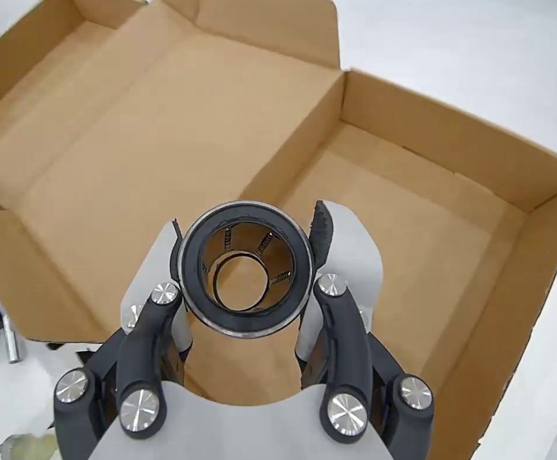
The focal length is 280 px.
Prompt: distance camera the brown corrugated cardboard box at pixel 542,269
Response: Roughly 19.7 centimetres.

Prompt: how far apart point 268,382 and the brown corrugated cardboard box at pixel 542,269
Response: Roughly 22.2 centimetres.

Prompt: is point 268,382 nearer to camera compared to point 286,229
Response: No.

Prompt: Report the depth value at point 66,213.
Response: Roughly 24.7 centimetres.

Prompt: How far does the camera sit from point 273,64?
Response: Roughly 27.7 centimetres.

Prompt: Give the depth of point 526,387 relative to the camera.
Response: Roughly 21.9 centimetres.

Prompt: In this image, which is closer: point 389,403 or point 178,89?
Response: Point 389,403.

